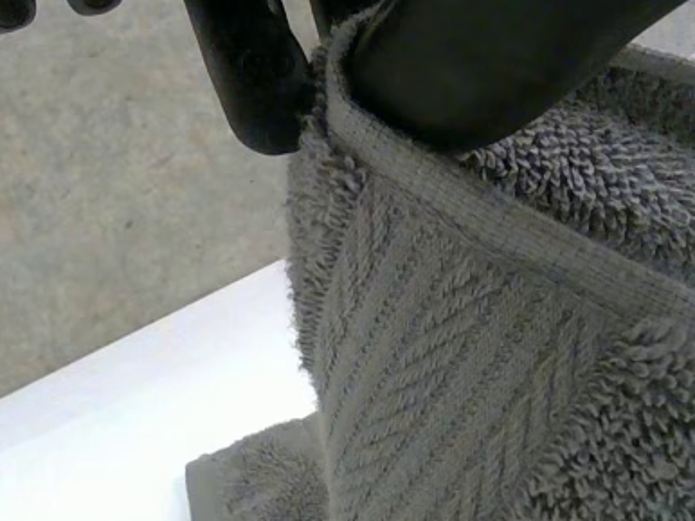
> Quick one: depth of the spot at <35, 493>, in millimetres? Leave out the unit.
452
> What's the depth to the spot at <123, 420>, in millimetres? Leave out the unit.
509
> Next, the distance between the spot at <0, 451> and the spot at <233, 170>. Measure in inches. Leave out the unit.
13.1
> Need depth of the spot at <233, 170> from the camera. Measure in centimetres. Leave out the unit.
71.3
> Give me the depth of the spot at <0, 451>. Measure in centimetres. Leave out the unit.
54.4
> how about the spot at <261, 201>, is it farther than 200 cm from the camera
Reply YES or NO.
NO
